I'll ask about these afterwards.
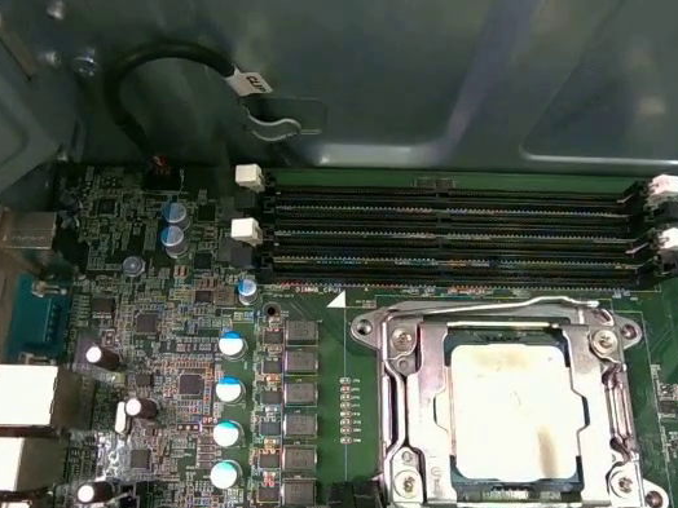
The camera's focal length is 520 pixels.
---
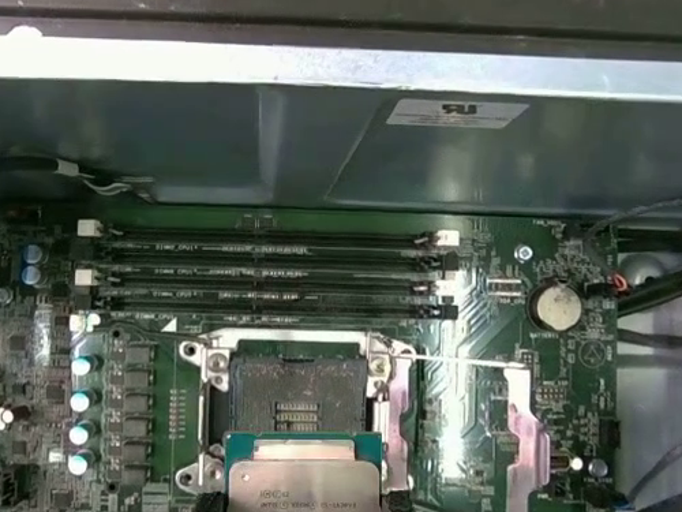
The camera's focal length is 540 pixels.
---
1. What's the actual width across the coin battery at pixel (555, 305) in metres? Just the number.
0.023
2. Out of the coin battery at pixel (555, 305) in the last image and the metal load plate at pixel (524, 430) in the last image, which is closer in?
metal load plate
